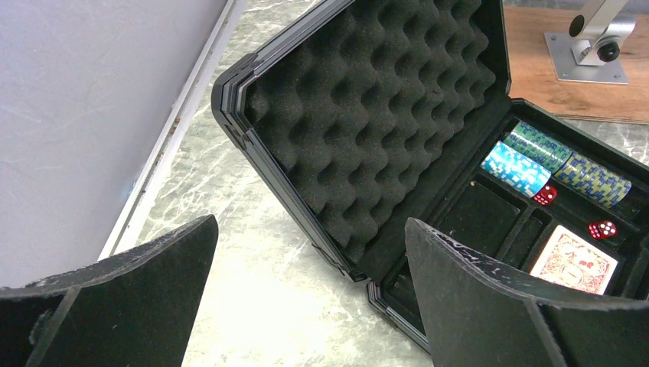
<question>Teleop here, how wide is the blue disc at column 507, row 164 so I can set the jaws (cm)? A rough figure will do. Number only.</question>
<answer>4</answer>
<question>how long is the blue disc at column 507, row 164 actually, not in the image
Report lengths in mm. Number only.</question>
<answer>67</answer>
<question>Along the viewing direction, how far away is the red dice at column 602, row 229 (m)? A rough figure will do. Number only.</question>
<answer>0.36</answer>
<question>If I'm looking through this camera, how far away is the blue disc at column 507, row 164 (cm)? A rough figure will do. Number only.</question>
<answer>38</answer>
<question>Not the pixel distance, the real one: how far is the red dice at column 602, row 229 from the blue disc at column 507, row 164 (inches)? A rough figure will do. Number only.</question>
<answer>5</answer>
